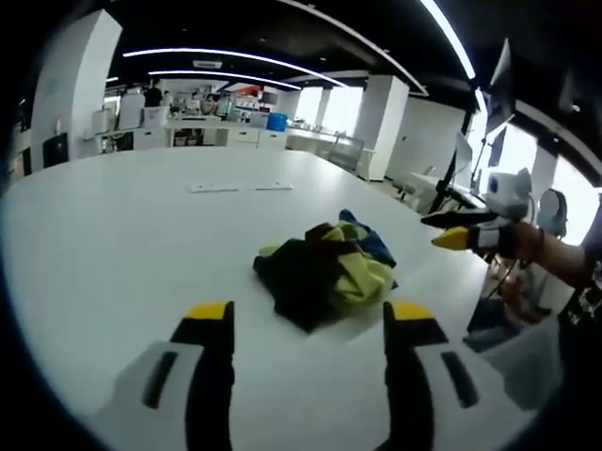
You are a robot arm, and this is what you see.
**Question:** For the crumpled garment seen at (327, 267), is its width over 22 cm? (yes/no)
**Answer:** No.

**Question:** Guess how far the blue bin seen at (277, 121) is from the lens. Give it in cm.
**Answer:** 242.6 cm.

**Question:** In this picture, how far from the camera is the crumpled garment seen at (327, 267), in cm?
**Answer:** 23.4 cm.

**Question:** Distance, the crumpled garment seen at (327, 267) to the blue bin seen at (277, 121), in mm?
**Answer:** 2648 mm.

